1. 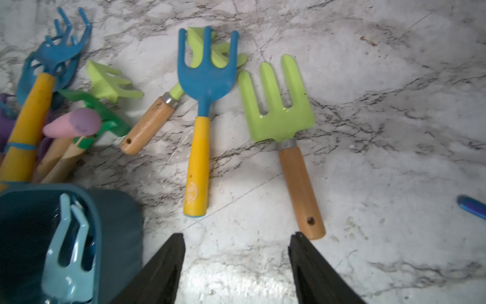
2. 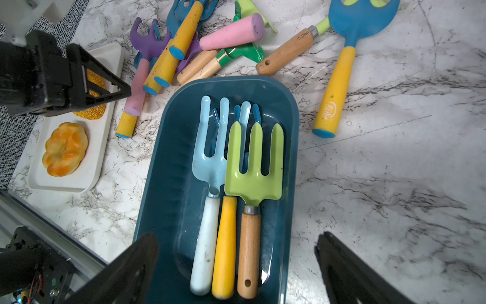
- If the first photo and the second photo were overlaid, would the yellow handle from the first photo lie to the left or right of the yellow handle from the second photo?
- left
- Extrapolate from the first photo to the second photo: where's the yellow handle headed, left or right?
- right
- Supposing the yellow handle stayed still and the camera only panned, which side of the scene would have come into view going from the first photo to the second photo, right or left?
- left
